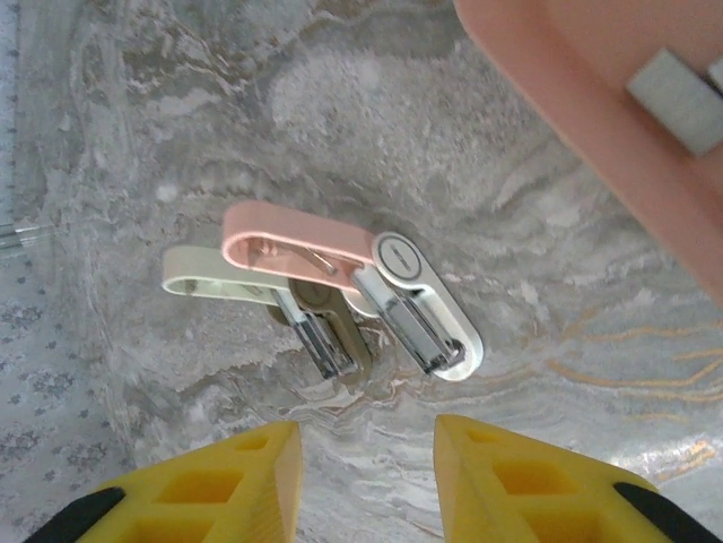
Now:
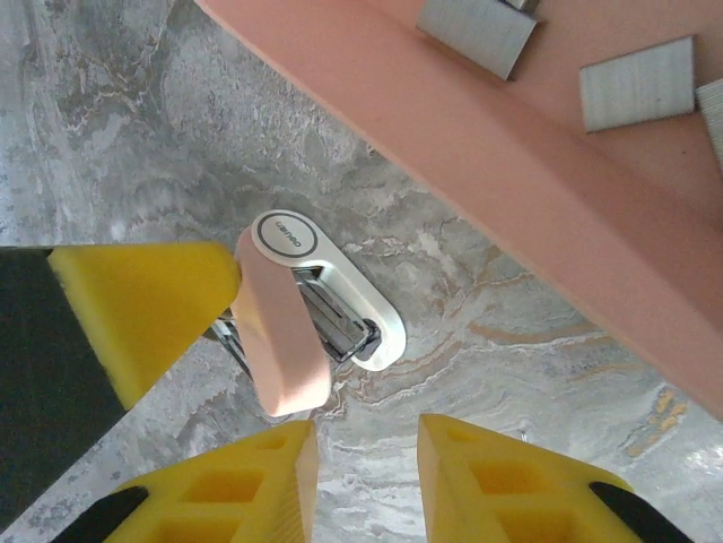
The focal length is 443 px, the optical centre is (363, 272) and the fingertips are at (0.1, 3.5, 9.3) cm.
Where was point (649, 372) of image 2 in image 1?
[692, 426]
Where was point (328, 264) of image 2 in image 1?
[429, 288]
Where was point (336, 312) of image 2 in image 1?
[429, 328]
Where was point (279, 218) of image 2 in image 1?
[393, 242]
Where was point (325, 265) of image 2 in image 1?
[427, 289]
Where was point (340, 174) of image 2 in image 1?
[457, 217]
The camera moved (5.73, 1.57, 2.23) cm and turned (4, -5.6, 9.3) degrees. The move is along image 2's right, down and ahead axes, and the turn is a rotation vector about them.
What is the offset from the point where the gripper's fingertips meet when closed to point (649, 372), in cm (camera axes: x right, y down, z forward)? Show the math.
In image 1: (692, 426)
Lens distortion: small
With the camera's turn undone = (692, 426) rotated by (-4, 5.6, -9.3) degrees = (801, 411)
Parallax in x = 801 - 649 = 152 px
Pixels from centre = 801 - 363 = 438 px
Depth = (focal length * move right - pixels from centre * move ahead) / parallax = (443 * 5.73 - 438 * 2.23) / 152 = (2538.39 - 976.74) / 152 = 1561.65 / 152 = 10.3 cm
Right of the camera = (x - centre x) * depth / focal length = (649 - 363) * 10.3 / 443 = 6.6 cm
Down from the camera = (y - centre y) * depth / focal length = (372 - 272) * 10.3 / 443 = 2.3 cm
Offset = (right, down, depth) - fingertips = (6.6, 2.3, 10.3) - (0.1, 3.5, 9.3) = (6.5, -1.2, 1.0) cm
Would closing now pinch that exact spot? no
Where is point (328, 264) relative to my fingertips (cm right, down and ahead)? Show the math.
In image 1: (429, 288)
Lens distortion: small
With the camera's turn undone = (429, 288) rotated by (-4, 5.6, -9.3) degrees = (479, 305)
Parallax in x = 479 - 328 = 151 px
Pixels from centre = 479 - 363 = 116 px
Depth = (focal length * move right - pixels from centre * move ahead) / parallax = (443 * 5.73 - 116 * 2.23) / 151 = (2538.39 - 258.68) / 151 = 2279.71 / 151 = 15.1 cm
Right of the camera = (x - centre x) * depth / focal length = (328 - 363) * 15.1 / 443 = -1.2 cm
Down from the camera = (y - centre y) * depth / focal length = (264 - 272) * 15.1 / 443 = -0.3 cm
Offset = (right, down, depth) - fingertips = (-1.2, -0.3, 15.1) - (0.1, 3.5, 9.3) = (-1.3, -3.8, 5.8) cm
Would closing now pinch that exact spot? no
